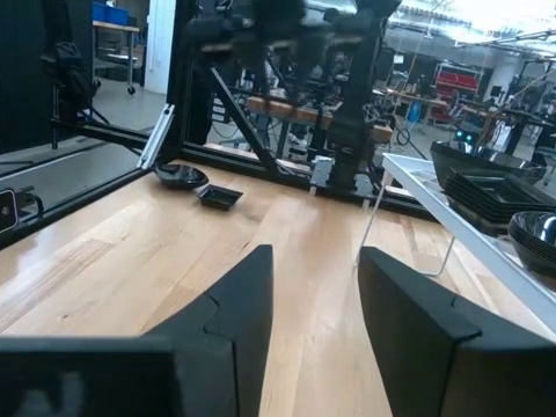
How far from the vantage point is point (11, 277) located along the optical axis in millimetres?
357

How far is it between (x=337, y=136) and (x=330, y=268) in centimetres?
30.7

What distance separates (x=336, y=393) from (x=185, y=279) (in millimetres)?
193

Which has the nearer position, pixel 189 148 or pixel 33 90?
pixel 189 148

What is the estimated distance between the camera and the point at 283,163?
32.31 inches

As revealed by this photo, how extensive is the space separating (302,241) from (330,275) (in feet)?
0.283

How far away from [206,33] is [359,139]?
0.391 metres

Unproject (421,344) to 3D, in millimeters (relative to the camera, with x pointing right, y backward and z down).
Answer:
(26, -68, 25)

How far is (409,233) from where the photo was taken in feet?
2.167

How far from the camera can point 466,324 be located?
6.3cm

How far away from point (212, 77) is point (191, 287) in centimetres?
49.8

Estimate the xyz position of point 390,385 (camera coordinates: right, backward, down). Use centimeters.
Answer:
(2.5, -8.3, 3.9)

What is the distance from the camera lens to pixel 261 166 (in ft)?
2.651

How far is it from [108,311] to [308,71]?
1.015 ft

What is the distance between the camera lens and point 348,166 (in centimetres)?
74.5

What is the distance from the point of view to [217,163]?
0.810 m

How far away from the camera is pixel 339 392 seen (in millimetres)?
308

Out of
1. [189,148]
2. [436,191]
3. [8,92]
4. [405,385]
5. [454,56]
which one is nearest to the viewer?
[405,385]

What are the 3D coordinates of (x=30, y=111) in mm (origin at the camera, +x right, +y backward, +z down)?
(-1392, -2103, -544)

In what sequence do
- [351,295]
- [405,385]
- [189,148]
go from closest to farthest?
1. [405,385]
2. [351,295]
3. [189,148]

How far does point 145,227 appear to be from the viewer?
496 millimetres

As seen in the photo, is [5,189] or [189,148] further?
[189,148]

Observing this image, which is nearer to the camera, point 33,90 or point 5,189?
point 5,189
